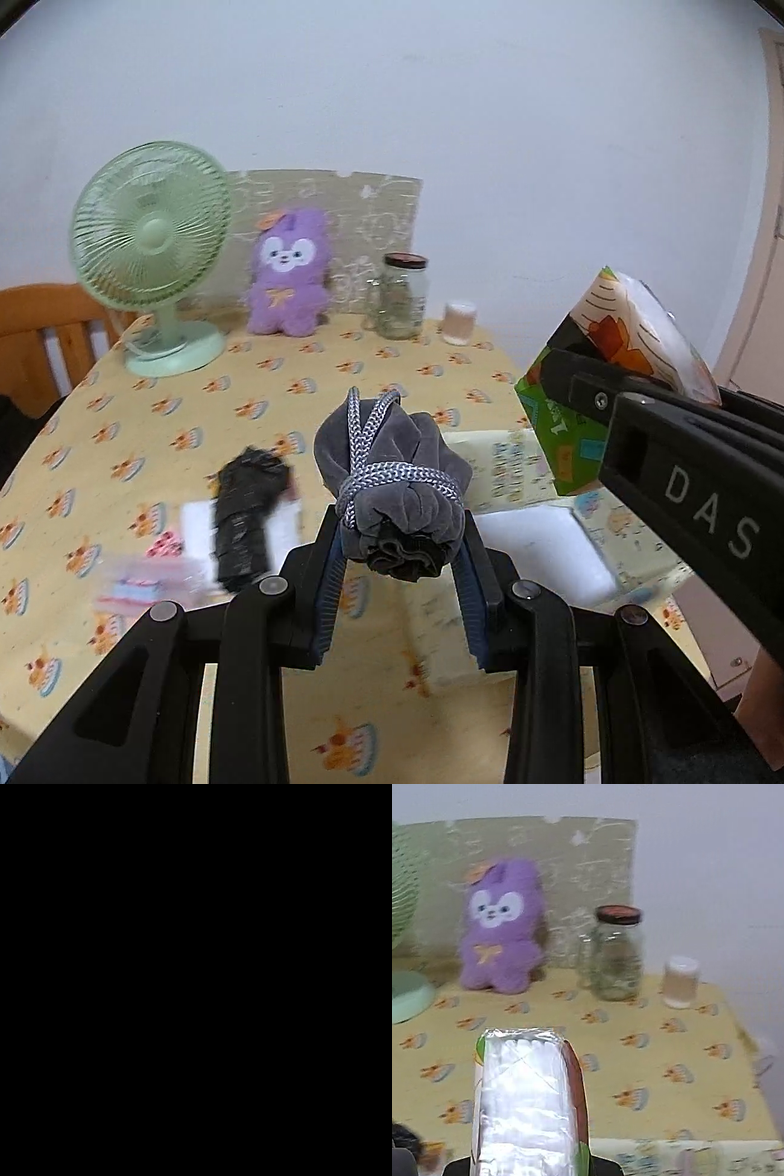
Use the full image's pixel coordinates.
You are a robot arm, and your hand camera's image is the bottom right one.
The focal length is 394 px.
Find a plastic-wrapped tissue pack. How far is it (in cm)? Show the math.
Location: (531, 1148)
Edges: (472, 1158), (589, 1158)
Size in the image = 589 − 472 = 117 px
Physical size ≈ 2.3 cm
Depth = focal length × physical size / size in the image = 394 × 2.3 / 117 = 7.7 cm
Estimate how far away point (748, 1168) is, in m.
0.238
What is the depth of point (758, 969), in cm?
64.8
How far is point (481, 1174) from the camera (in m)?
0.073
